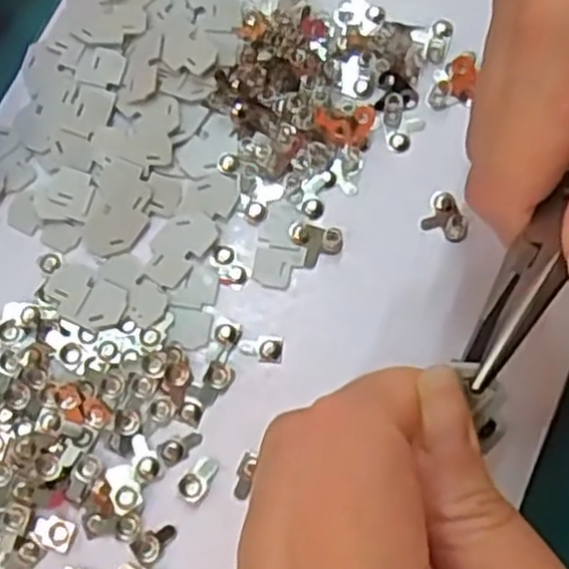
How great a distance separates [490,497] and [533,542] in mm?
11

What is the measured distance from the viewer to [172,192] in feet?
0.843

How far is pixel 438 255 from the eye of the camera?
0.254 m

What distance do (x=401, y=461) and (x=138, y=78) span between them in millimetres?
173

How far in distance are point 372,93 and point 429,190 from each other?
3.8cm

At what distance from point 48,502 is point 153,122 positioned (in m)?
0.124

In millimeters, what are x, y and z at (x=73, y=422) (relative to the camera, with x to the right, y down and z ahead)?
(-64, 42, 239)

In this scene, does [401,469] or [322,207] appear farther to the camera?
[322,207]

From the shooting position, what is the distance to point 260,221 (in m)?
0.256

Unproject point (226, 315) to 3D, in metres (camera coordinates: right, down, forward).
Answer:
(-0.018, 0.010, 0.250)

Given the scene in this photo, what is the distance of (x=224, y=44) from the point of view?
0.264 metres

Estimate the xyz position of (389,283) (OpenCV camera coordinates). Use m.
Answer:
(0.033, 0.000, 0.254)

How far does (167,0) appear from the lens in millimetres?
271

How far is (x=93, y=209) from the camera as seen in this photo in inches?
9.96

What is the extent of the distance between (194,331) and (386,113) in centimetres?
9.7

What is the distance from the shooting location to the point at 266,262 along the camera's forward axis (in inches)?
9.98

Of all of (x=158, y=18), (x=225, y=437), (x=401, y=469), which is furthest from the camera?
(x=158, y=18)

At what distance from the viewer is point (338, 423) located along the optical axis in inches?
5.69

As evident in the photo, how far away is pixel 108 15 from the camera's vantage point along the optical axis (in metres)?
0.267

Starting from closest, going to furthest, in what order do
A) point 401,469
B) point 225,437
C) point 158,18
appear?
point 401,469
point 225,437
point 158,18

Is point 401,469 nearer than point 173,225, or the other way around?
point 401,469

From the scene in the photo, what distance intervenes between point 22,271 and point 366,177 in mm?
117
